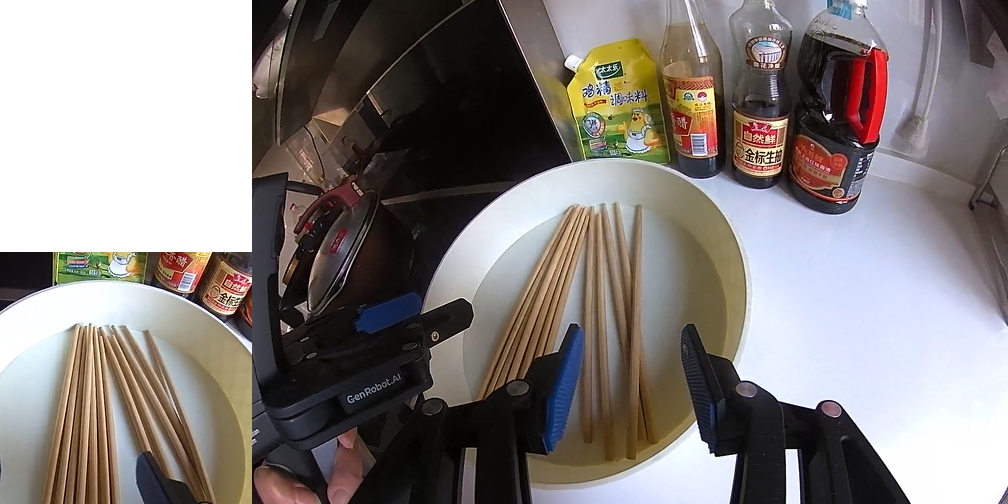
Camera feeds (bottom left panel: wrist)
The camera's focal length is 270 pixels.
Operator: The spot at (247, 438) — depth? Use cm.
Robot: around 26.1 cm
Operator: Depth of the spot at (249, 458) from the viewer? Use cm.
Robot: around 24.8 cm
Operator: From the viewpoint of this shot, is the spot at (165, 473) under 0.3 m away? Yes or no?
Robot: yes
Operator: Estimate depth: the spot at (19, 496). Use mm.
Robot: around 185 mm
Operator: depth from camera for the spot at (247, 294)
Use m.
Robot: around 0.368 m
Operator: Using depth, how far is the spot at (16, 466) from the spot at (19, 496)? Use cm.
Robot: around 2.5 cm
